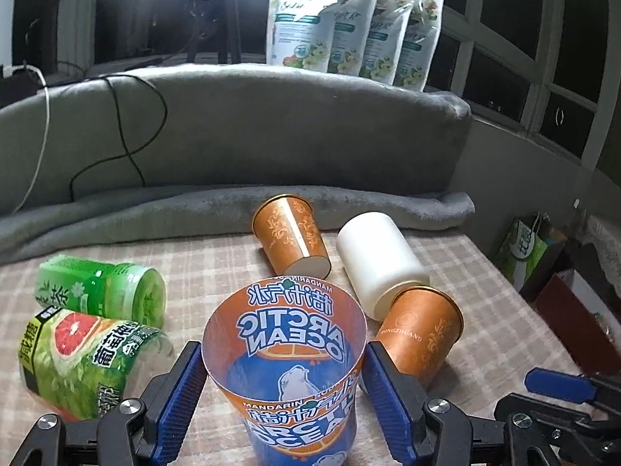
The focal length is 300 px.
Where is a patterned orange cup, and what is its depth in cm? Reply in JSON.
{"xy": [286, 231], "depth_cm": 29.1}
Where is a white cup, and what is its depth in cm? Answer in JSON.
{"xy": [382, 266], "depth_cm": 25.6}
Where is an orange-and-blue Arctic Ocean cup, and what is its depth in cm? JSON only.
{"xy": [283, 344], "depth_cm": 14.7}
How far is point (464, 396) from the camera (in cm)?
22.0
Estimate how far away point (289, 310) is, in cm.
14.1
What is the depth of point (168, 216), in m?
0.334
